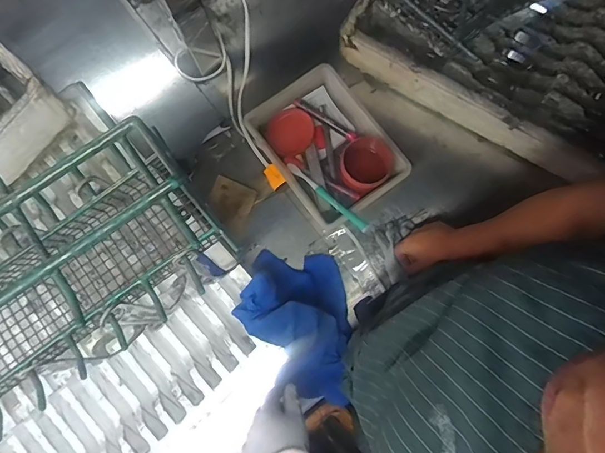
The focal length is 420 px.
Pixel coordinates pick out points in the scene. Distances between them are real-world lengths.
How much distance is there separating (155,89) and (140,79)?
35 mm

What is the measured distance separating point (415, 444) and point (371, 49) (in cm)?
59.0

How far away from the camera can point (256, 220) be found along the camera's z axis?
0.734 meters

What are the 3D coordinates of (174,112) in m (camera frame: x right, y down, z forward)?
(-0.234, -0.208, 0.774)

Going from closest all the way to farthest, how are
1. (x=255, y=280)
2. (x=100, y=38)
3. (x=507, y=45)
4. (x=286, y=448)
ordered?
1. (x=286, y=448)
2. (x=255, y=280)
3. (x=507, y=45)
4. (x=100, y=38)

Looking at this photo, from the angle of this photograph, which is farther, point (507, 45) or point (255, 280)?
point (507, 45)

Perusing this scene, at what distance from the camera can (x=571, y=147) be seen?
647mm

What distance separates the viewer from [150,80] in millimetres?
779

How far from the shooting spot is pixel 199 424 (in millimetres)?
610

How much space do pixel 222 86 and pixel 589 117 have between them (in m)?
0.617

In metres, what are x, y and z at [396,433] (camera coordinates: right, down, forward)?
(0.070, 0.155, 0.316)

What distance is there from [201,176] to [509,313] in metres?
0.578

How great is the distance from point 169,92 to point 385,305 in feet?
1.831

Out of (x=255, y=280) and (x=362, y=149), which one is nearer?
(x=255, y=280)

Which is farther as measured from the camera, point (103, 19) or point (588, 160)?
point (103, 19)

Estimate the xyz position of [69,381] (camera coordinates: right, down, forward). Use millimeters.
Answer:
(-354, 236, 646)

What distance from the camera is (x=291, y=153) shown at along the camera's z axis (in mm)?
726

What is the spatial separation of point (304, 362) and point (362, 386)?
0.612ft

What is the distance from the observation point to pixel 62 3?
33.17 inches

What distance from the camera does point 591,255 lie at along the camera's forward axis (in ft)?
0.921

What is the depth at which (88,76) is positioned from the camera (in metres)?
0.787

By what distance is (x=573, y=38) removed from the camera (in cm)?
70.1

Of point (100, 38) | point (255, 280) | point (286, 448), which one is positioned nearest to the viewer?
point (286, 448)
